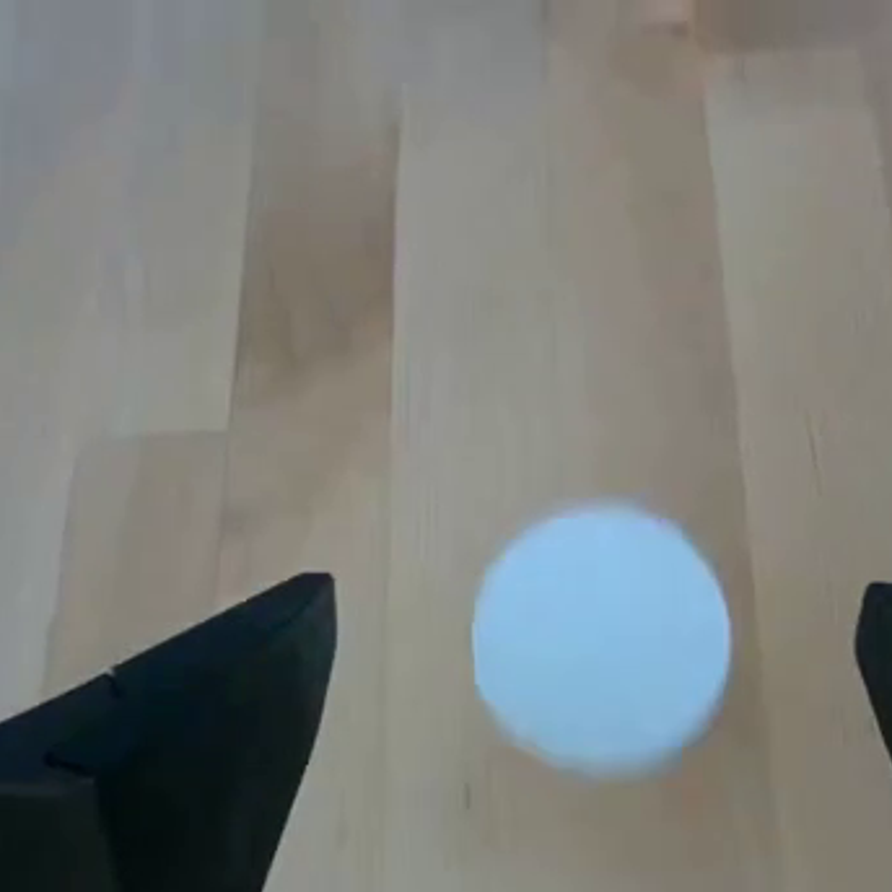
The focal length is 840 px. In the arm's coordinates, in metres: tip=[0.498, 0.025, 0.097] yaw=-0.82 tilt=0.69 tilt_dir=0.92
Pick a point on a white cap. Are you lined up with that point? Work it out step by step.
White cap: at (600, 639)
Spot straight below the gripper: (612, 655)
Gap right in the image ~ -0.002 m
Gap up in the image ~ 0.002 m
Image right, in the arm's axes = (cos(yaw), sin(yaw)) = (cos(-0.82), sin(-0.82)) = (0.682, -0.731)
Image up, in the arm's axes = (-sin(yaw), cos(yaw)) = (0.731, 0.682)
Move = gap right * image right + gap up * image up = -0.002 * (0.682, -0.731) + 0.002 * (0.731, 0.682) = (0.000, 0.003) m
Goal = tip + move = (0.498, 0.025) + (0.000, 0.003) = (0.498, 0.028) m
Length of the move = sqrt(0.000**2 + 0.003**2) = 0.003 m
Lined up (within 0.02 m)? 0.003 < 0.02, so yes
